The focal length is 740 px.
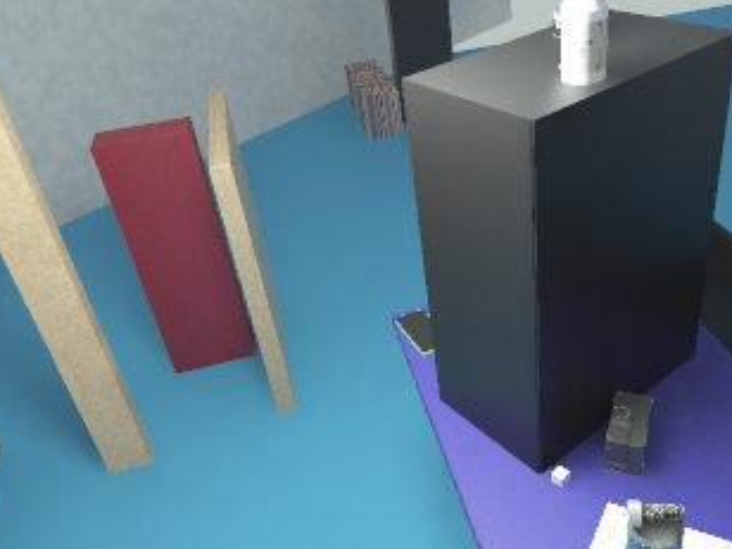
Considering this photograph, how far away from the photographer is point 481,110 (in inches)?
37.65

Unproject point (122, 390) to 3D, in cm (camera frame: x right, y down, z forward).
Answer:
(-71.9, 35.1, 228.3)

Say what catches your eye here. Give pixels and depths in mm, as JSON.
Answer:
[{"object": "bottle", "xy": [583, 32], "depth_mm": 928}]

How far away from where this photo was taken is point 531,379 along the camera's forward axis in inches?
44.09

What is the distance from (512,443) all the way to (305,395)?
141.9 centimetres

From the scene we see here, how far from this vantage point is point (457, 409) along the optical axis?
1.372 m

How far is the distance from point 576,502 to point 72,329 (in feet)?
4.975

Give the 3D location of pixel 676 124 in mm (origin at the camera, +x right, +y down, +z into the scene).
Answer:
(467, -225, 1065)

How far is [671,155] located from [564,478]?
1.796 feet

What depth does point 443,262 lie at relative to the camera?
1.194 meters

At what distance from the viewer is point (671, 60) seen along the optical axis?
1.000 m

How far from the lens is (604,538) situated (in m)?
1.001

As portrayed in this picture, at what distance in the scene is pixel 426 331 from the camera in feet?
5.217

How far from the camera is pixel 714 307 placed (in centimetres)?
156.7

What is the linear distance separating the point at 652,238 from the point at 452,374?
42.7 centimetres
